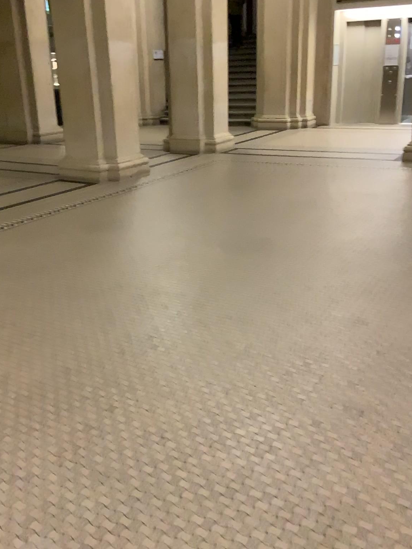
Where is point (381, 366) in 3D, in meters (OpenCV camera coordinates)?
(0.83, 0.43, 2.72)

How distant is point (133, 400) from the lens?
2.50m

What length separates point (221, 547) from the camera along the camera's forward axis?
1738 mm

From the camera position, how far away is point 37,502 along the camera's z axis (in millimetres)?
1928

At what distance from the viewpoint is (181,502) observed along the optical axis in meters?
1.92

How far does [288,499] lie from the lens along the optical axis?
1.92m

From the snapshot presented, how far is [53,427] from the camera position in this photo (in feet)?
7.60

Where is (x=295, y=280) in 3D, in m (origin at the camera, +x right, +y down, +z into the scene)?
(0.60, 0.04, 3.79)

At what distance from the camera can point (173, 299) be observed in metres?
3.56

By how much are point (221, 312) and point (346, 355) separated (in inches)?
32.1

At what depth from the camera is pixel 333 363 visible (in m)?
2.76

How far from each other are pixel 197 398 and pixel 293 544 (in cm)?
86

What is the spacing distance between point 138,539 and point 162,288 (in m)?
2.09

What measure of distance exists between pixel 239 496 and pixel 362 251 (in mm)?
2759

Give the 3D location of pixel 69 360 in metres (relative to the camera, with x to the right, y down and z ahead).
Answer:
(-0.68, 0.43, 2.84)

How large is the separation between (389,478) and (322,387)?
596 millimetres

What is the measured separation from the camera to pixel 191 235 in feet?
15.9
